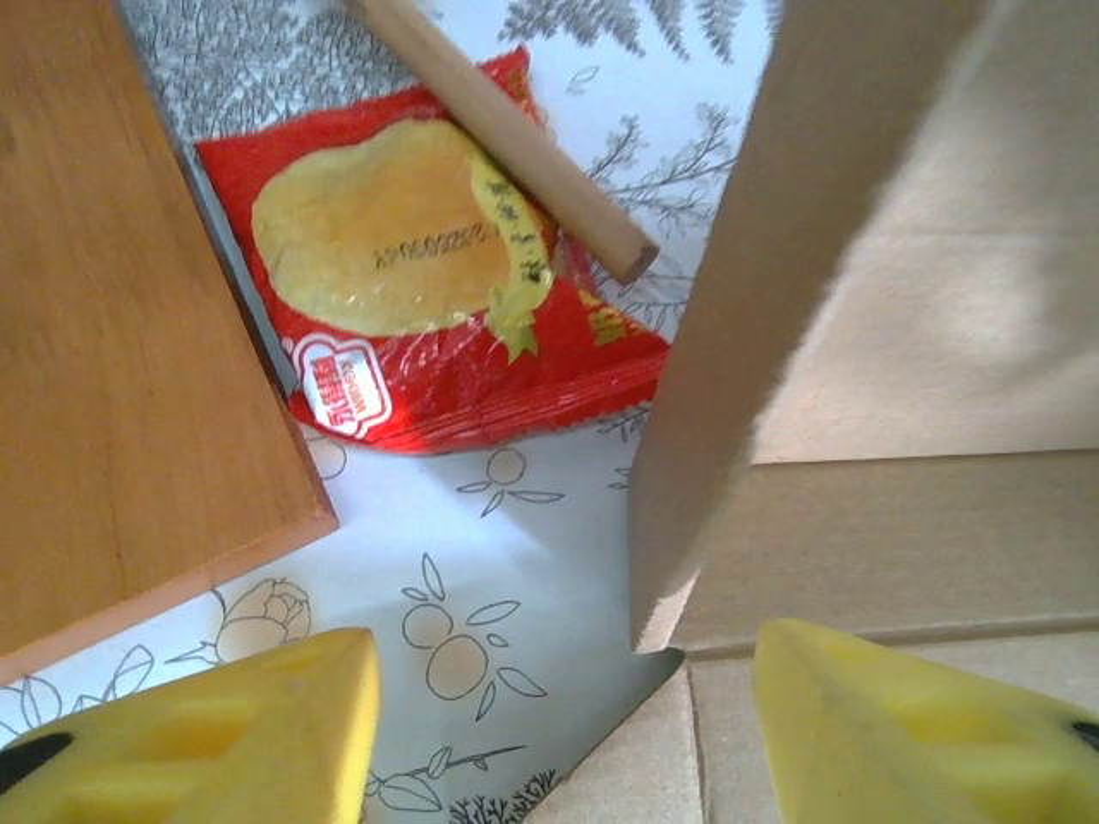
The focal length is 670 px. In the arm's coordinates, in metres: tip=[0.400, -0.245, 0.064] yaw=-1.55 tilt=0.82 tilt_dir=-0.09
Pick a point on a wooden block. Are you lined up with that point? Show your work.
Wooden block: pixel (158, 476)
Spot straight below the gripper: (540, 660)
Error right in the picture ~ -0.072 m
Error up in the picture ~ 0.033 m
Picture right, in the arm's axes = (cos(yaw), sin(yaw)) = (cos(-1.55), sin(-1.55)) = (0.021, -1.000)
Picture up, in the arm's axes = (-sin(yaw), cos(yaw)) = (1.000, 0.021)
Move = error right * picture right + error up * picture up = -0.072 * (0.021, -1.000) + 0.033 * (1.000, 0.021) = (0.031, 0.073) m
New position = tip + move = (0.400, -0.245) + (0.031, 0.073) = (0.431, -0.172) m
Distance to move = sqrt(0.031**2 + 0.073**2) = 0.079 m
Lined up (within 0.02 m)? 0.079 >= 0.02, so no
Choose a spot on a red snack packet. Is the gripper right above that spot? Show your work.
Red snack packet: pixel (440, 318)
Spot straight below the gripper: (540, 660)
Error right in the picture ~ -0.022 m
Error up in the picture ~ 0.062 m
Picture right, in the arm's axes = (cos(yaw), sin(yaw)) = (cos(-1.55), sin(-1.55)) = (0.021, -1.000)
Picture up, in the arm's axes = (-sin(yaw), cos(yaw)) = (1.000, 0.021)
Move = error right * picture right + error up * picture up = -0.022 * (0.021, -1.000) + 0.062 * (1.000, 0.021) = (0.062, 0.023) m
New position = tip + move = (0.400, -0.245) + (0.062, 0.023) = (0.462, -0.222) m
Distance to move = sqrt(0.062**2 + 0.023**2) = 0.066 m
Lined up (within 0.02 m)? 0.066 >= 0.02, so no
